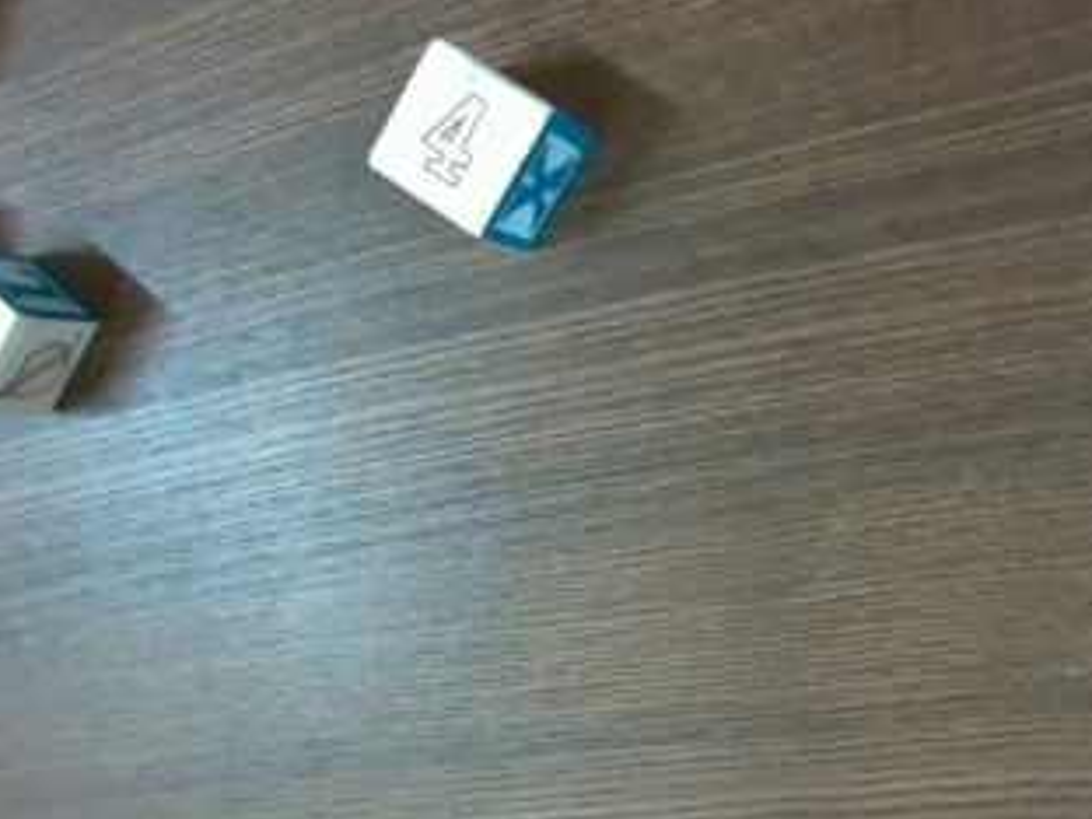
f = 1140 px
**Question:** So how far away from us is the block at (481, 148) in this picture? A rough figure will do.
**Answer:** 23 cm

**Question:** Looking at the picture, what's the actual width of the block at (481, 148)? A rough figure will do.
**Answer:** 4 cm

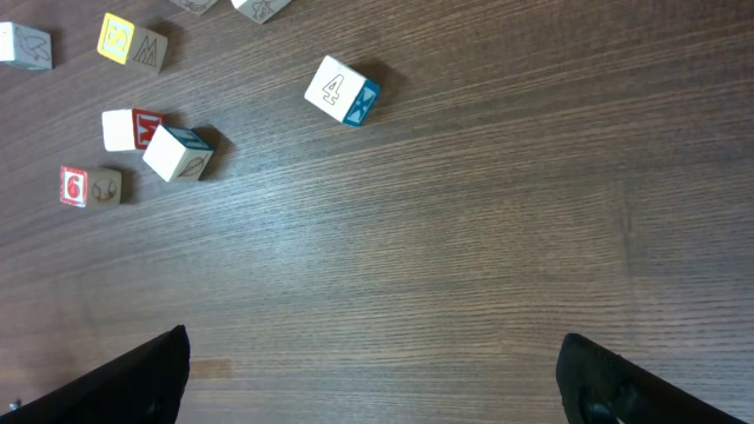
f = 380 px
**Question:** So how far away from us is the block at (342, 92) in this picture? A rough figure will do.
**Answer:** 23 cm

